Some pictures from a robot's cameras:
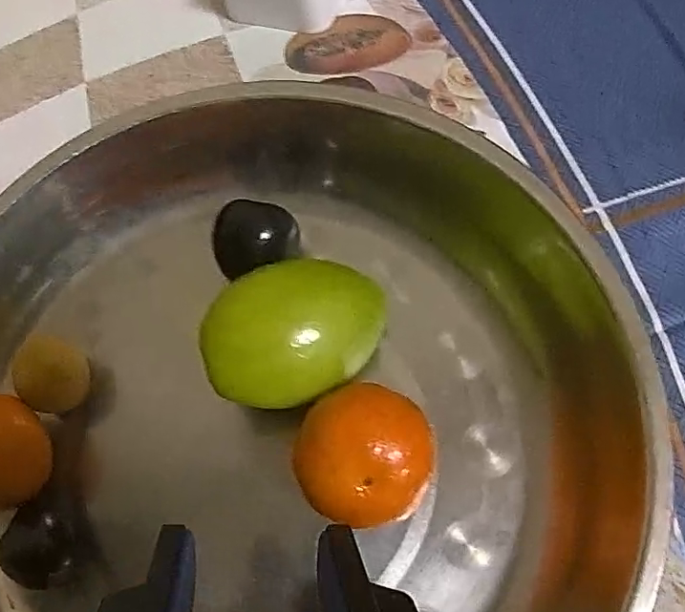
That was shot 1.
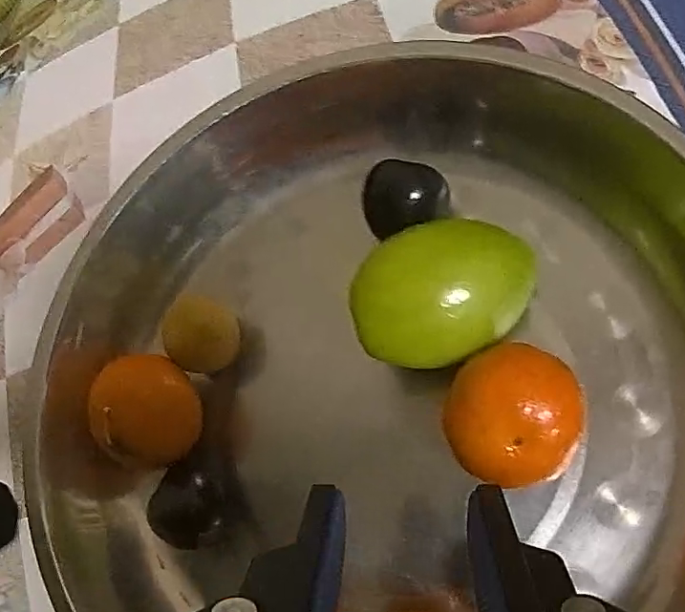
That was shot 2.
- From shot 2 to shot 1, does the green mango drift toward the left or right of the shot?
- Left
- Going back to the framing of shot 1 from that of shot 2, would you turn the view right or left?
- Right
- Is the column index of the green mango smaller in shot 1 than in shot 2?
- Yes
